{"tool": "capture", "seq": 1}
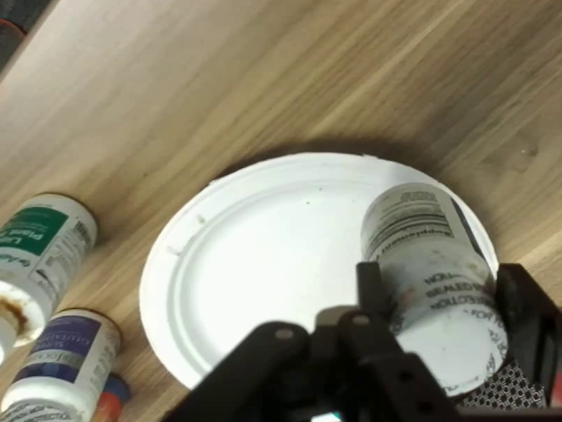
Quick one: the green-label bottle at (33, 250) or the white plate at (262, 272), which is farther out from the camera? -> the white plate
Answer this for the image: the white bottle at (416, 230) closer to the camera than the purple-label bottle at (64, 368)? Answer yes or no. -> yes
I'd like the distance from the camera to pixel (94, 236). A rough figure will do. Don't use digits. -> thirty centimetres
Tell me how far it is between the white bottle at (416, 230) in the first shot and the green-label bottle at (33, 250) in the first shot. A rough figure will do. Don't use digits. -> eighteen centimetres
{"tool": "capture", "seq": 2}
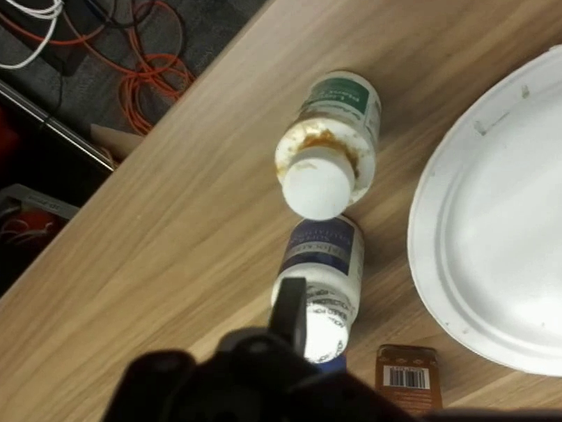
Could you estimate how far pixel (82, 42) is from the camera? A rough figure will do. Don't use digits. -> one hundred forty-four centimetres
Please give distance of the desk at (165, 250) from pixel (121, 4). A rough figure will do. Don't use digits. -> one hundred twenty-one centimetres
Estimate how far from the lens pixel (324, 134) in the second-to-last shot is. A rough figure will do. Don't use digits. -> twenty-seven centimetres
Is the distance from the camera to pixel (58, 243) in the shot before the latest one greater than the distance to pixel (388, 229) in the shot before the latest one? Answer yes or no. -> yes
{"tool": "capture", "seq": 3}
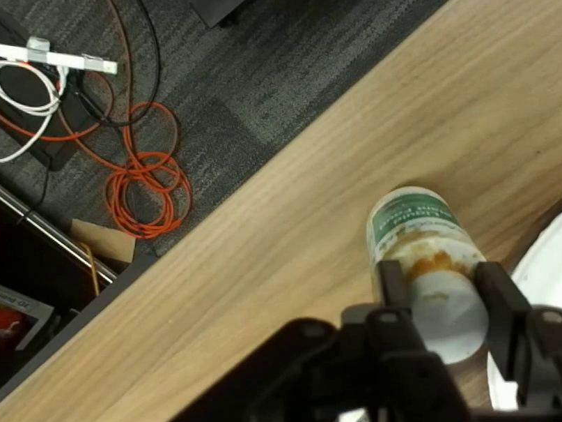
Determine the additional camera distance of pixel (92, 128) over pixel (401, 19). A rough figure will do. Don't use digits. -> twenty-three centimetres
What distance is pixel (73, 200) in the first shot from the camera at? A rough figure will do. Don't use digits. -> thirty centimetres
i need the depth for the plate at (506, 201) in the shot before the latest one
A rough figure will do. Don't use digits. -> twenty-seven centimetres
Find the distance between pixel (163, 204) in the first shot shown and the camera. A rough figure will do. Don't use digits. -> thirty centimetres
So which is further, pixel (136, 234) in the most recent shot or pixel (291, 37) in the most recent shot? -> pixel (136, 234) in the most recent shot
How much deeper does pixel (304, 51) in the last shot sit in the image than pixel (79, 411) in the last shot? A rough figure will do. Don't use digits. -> ninety-four centimetres
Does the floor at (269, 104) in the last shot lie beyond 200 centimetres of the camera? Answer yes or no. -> no
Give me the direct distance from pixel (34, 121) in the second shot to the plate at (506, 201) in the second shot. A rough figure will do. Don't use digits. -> one hundred forty-seven centimetres
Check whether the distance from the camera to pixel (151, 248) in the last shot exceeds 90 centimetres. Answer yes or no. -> yes
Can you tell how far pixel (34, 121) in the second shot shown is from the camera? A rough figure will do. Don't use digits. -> one hundred forty-nine centimetres
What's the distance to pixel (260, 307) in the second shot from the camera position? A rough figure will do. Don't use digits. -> thirty-five centimetres
